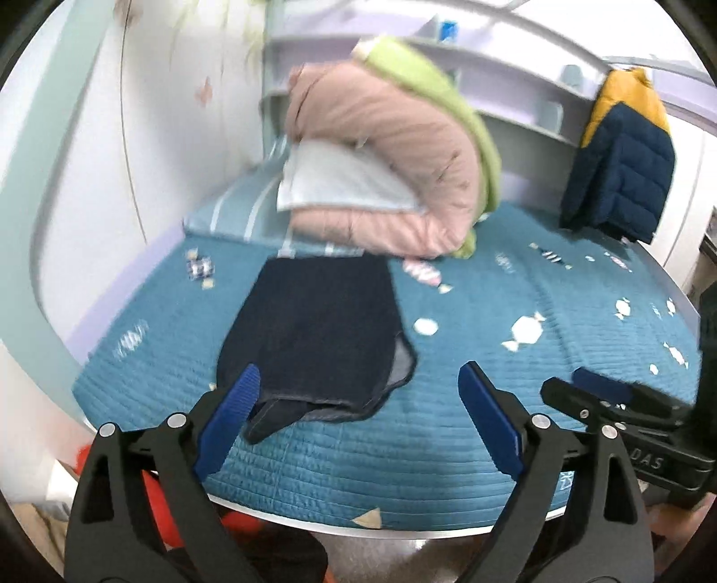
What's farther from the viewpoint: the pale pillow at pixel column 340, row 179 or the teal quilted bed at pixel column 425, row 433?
pale pillow
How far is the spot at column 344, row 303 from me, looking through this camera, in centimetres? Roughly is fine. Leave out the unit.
45
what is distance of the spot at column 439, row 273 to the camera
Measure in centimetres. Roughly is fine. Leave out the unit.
63
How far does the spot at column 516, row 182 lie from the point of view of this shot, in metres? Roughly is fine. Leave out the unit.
1.08
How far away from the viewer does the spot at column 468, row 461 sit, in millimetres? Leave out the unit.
302
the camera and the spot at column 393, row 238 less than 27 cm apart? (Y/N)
N
